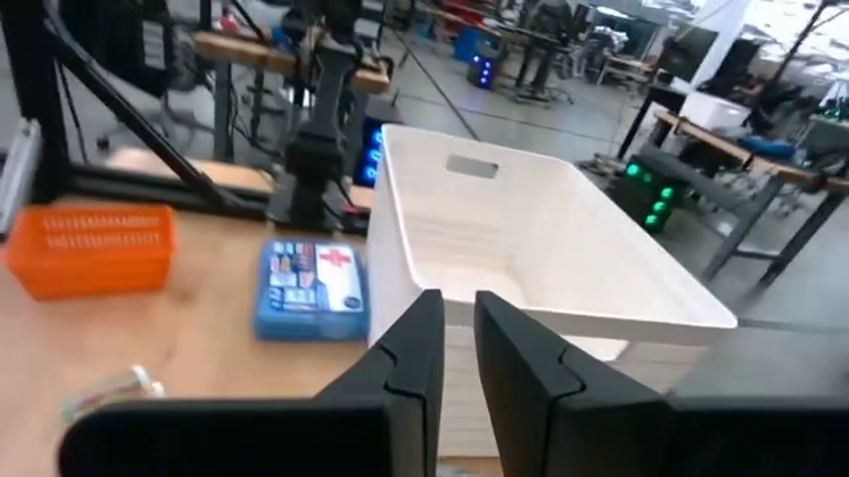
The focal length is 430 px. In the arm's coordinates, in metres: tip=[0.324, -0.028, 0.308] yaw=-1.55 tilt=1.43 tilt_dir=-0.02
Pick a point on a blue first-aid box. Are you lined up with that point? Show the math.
Blue first-aid box: pixel (312, 286)
Where the gripper would land, going straight down: below the image
Error right in the image ≈ -0.081 m
Error up in the image ≈ 0.345 m
Image right, in the arm's axes = (cos(yaw), sin(yaw)) = (cos(-1.55), sin(-1.55)) = (0.021, -1.000)
Image up, in the arm's axes = (-sin(yaw), cos(yaw)) = (1.000, 0.021)
Move = error right × image right + error up × image up = -0.081 × (0.021, -1.000) + 0.345 × (1.000, 0.021) = (0.343, 0.088) m
Target = tip + move = (0.324, -0.028) + (0.343, 0.088) = (0.667, 0.060) m
Length of the move = √(0.343² + 0.088²) = 0.354 m
Lined up (within 0.02 m)? 0.354 ≥ 0.02, so no
